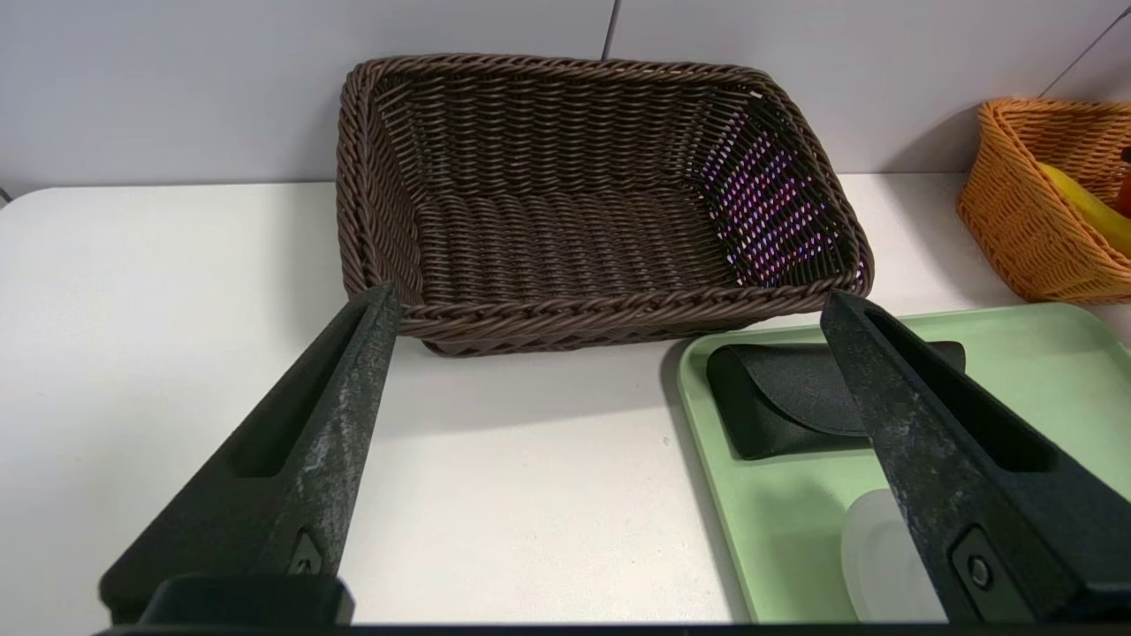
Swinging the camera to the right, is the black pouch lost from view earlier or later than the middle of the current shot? later
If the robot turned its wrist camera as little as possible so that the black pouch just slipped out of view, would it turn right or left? left
